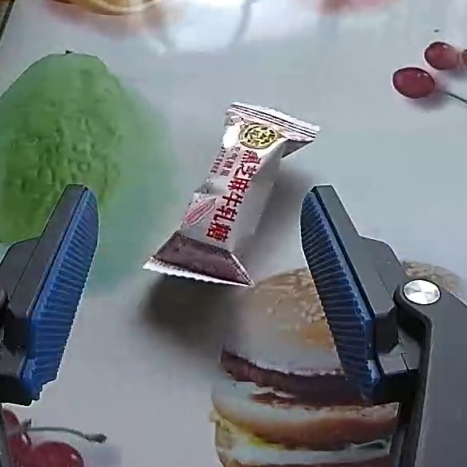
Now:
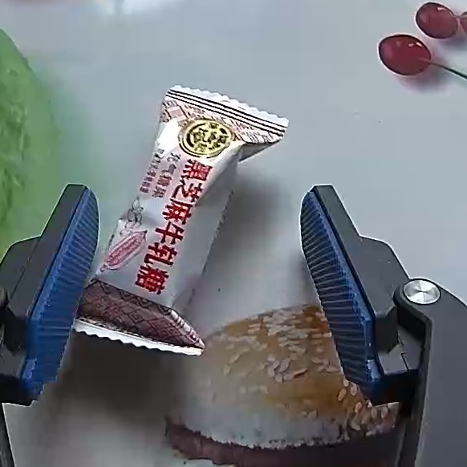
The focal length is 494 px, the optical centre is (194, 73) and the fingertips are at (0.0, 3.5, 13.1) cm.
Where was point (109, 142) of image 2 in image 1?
[185, 140]
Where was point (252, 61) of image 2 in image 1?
[292, 85]
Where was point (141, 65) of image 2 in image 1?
[208, 85]
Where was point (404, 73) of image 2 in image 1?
[413, 97]
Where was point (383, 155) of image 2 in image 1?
[392, 158]
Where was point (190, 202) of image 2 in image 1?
[248, 178]
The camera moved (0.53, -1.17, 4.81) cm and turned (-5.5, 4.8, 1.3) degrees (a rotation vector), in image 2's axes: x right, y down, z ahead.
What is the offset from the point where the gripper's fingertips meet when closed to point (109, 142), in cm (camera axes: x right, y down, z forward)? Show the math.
In image 1: (185, 140)
Lens distortion: small
With the camera's turn undone = (185, 140) rotated by (5.5, -4.8, -1.3) degrees = (145, 93)
Parallax in y = 93 - 142 = -49 px
Pixels from centre = 93 - 73 = 20 px
Depth = (focal length * move down - pixels from centre * move ahead) / parallax = (494 * (-1.17) - 20 * 4.81) / (-49) = (-577.98 - 96.2) / (-49) = -674.18 / (-49) = 13.8 cm
Right of the camera = (x - centre x) * depth / focal length = (109 - 194) * 13.8 / 494 = -2.4 cm
Down from the camera = (y - centre y) * depth / focal length = (142 - 73) * 13.8 / 494 = 1.9 cm
Offset = (right, down, depth) - fingertips = (-2.4, 1.9, 13.8) - (0.0, 3.5, 13.1) = (-2.4, -1.6, 0.7) cm
If I closed now, would that point be between the fingertips? maybe
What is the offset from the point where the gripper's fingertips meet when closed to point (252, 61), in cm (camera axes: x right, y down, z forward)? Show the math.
In image 1: (292, 85)
Lens distortion: small
With the camera's turn undone = (292, 85) rotated by (5.5, -4.8, -1.3) degrees = (249, 36)
Parallax in y = 36 - 61 = -25 px
Pixels from centre = 36 - 73 = -37 px
Depth = (focal length * move down - pixels from centre * move ahead) / parallax = (494 * (-1.17) - (-37) * 4.81) / (-25) = (-577.98 - (-177.97)) / (-25) = -400.01 / (-25) = 16.0 cm
Right of the camera = (x - centre x) * depth / focal length = (252 - 194) * 16.0 / 494 = 1.9 cm
Down from the camera = (y - centre y) * depth / focal length = (61 - 73) * 16.0 / 494 = -0.4 cm
Offset = (right, down, depth) - fingertips = (1.9, -0.4, 16.0) - (0.0, 3.5, 13.1) = (1.9, -3.9, 2.9) cm
If I closed now, would that point be between the fingertips? no
